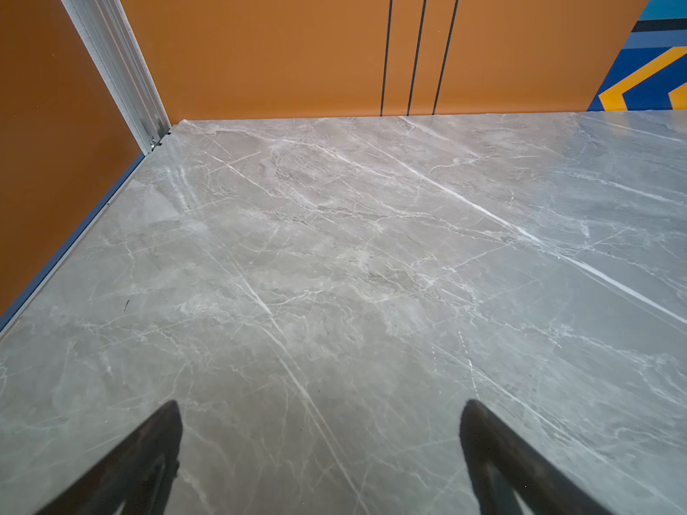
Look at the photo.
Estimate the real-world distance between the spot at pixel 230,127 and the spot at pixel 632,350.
443 millimeters
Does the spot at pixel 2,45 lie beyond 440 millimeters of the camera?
Nope
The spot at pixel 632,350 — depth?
185 millimeters
